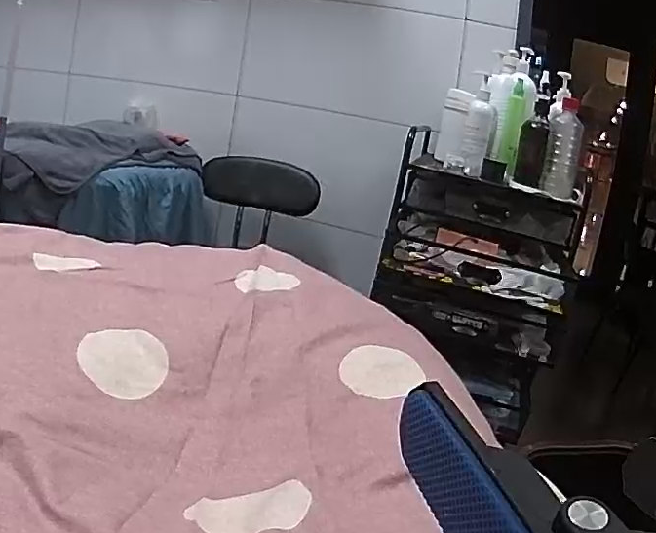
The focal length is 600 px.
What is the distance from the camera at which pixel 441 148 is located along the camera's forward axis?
1223 millimetres

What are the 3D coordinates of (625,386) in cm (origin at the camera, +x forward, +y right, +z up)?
(265.4, 149.7, -58.8)

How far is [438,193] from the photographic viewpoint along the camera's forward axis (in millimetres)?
1048

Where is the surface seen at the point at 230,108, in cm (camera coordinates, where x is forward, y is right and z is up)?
(158.5, -25.8, 43.1)

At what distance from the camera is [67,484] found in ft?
0.81

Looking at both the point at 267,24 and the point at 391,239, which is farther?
the point at 267,24

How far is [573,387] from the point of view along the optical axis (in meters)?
2.54

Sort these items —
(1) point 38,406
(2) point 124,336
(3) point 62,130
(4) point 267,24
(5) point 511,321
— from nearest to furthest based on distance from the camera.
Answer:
(1) point 38,406 → (2) point 124,336 → (5) point 511,321 → (3) point 62,130 → (4) point 267,24

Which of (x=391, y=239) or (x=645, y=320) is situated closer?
(x=391, y=239)

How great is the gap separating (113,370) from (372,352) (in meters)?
0.20

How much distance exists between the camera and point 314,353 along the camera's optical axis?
17.74 inches

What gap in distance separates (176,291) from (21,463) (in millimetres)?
270

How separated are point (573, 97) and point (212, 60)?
100.2 centimetres

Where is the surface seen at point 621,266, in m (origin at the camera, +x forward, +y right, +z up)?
(3.887, 2.108, -0.036)

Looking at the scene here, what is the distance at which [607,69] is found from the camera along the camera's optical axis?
3.98 m

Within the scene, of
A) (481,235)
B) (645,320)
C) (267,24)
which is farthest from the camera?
(645,320)

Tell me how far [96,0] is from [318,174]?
0.88 metres

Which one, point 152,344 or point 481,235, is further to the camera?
point 481,235

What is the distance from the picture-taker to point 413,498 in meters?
0.29

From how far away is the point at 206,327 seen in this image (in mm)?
462

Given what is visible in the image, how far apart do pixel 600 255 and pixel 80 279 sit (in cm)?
423.5

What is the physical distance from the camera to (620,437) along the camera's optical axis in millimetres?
2148

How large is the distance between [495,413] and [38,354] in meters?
0.78
